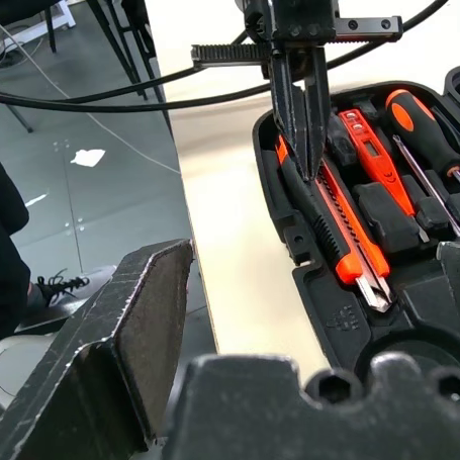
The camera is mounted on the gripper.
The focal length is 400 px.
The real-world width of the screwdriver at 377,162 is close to 1.8 cm.
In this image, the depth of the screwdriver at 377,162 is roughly 25.6 cm.
